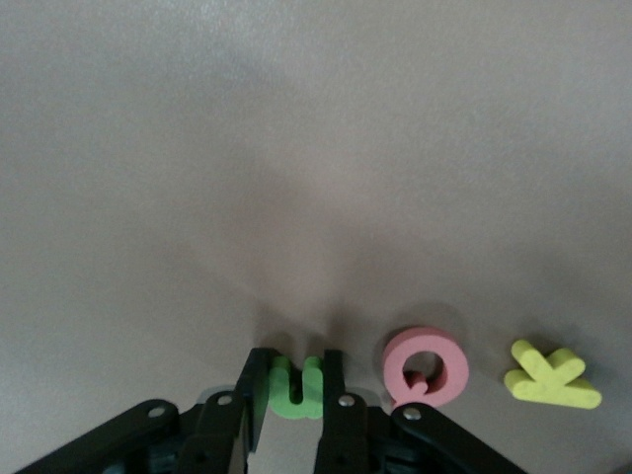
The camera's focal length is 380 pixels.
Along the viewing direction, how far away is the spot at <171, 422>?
From the viewpoint of this photo, the spot at <171, 422> is 4.2 inches away.
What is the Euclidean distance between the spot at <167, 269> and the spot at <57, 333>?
The spot at <167, 269> and the spot at <57, 333> are 2.3 inches apart.
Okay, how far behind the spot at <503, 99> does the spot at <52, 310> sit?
From the viewpoint, the spot at <52, 310> is farther than the spot at <503, 99> by approximately 1.1 inches.
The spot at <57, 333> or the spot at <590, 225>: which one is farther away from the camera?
Of the spot at <57, 333> and the spot at <590, 225>, the one sitting further away is the spot at <57, 333>.
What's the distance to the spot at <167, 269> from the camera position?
The camera is separated from the spot at <167, 269> by 6.0 inches.
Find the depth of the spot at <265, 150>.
Measured from the camera, the spot at <265, 150> is 5.5 inches away.
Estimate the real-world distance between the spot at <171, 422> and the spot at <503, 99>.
The segment joining the spot at <171, 422> and the spot at <503, 99> has a length of 5.8 inches.
